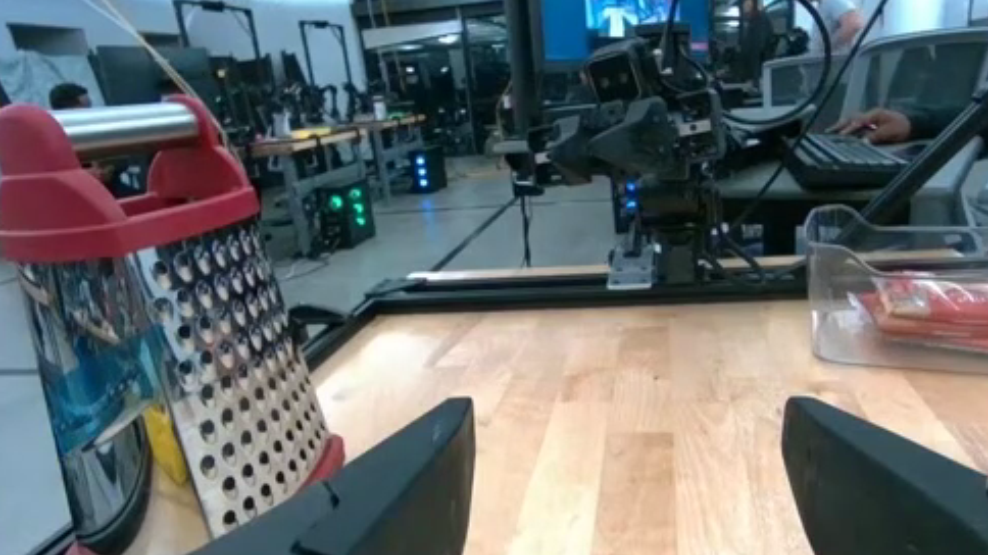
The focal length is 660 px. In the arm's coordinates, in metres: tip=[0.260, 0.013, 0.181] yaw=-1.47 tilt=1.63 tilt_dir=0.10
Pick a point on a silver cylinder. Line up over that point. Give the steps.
Silver cylinder: at (109, 131)
Going straight down, the gripper lands: below the picture
Gap right in the picture ≈ -0.236 m
Gap up in the picture ≈ 0.236 m
Picture right, in the arm's axes = (cos(yaw), sin(yaw)) = (cos(-1.47), sin(-1.47)) = (0.101, -0.995)
Picture up, in the arm's axes = (-sin(yaw), cos(yaw)) = (0.995, 0.101)
Move = gap right * picture right + gap up * picture up = -0.236 * (0.101, -0.995) + 0.236 * (0.995, 0.101) = (0.211, 0.259) m
Goal = tip + move = (0.260, 0.013) + (0.211, 0.259) = (0.471, 0.272) m
Length of the move = sqrt(0.211^2 + 0.259^2) = 0.334 m
Lined up to begin with (within 0.02 m)? 0.334 >= 0.02, so no
